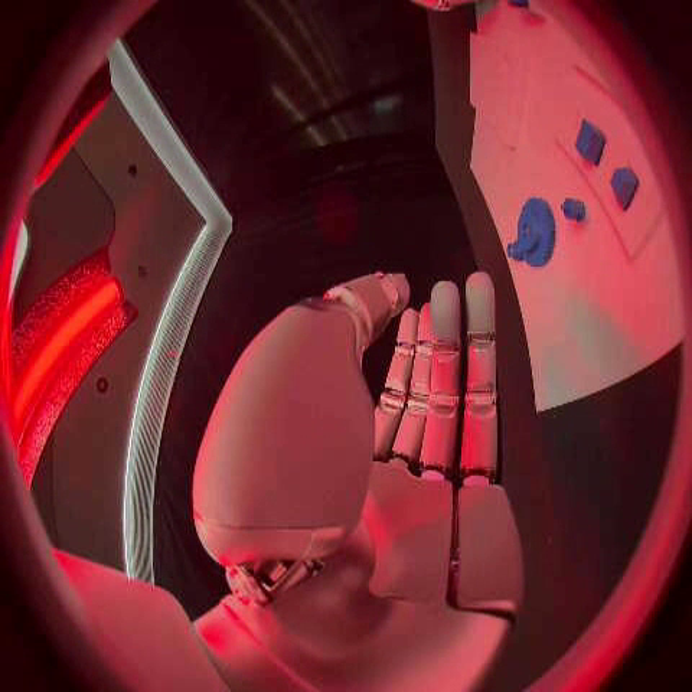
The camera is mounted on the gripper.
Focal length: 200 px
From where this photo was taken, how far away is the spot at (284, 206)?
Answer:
I'd say 1263 millimeters.
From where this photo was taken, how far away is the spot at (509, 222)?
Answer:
I'd say 201 millimeters.
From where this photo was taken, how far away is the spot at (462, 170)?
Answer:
I'd say 348 millimeters.
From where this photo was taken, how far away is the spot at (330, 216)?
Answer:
I'd say 1037 millimeters.
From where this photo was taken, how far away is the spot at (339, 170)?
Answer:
I'd say 1169 millimeters.
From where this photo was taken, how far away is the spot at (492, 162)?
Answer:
I'd say 209 millimeters.
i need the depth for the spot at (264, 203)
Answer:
1408 millimeters.
